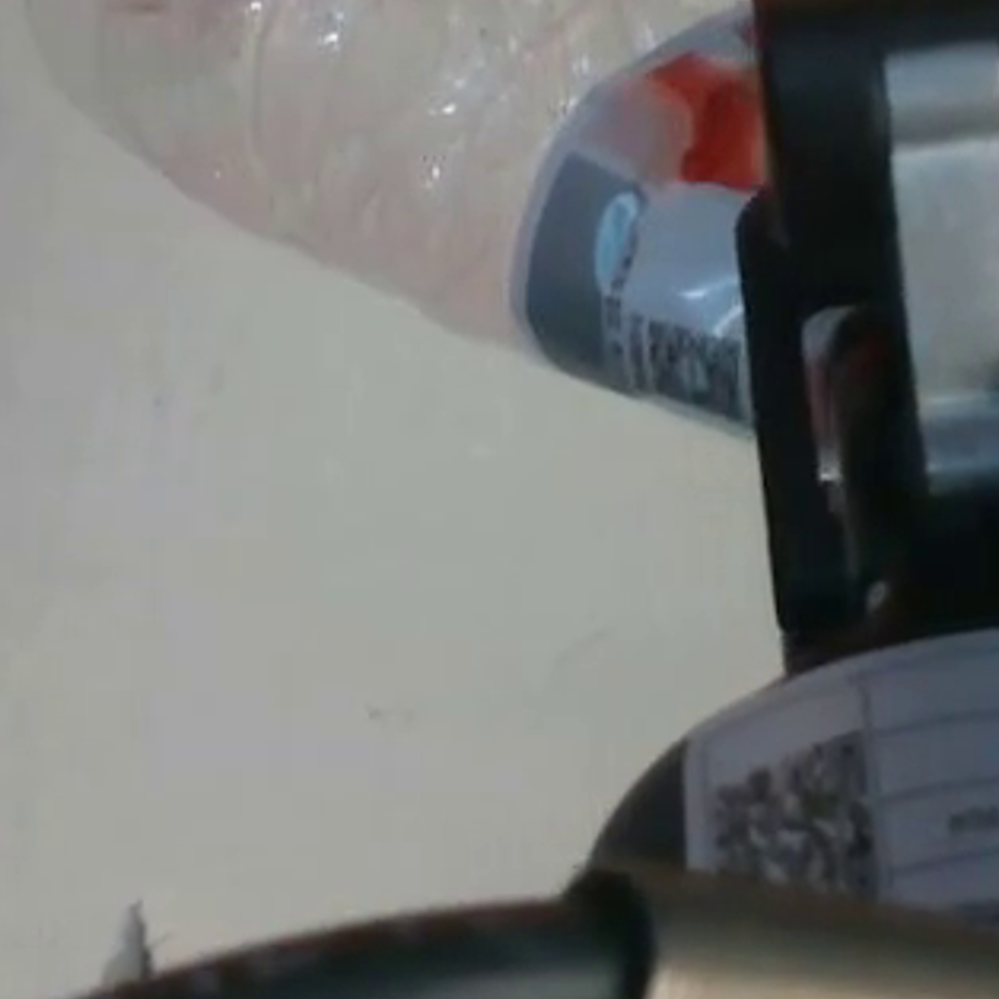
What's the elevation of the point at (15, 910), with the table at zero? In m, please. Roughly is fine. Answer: 0.00 meters.
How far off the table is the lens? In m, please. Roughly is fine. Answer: 0.43 meters.
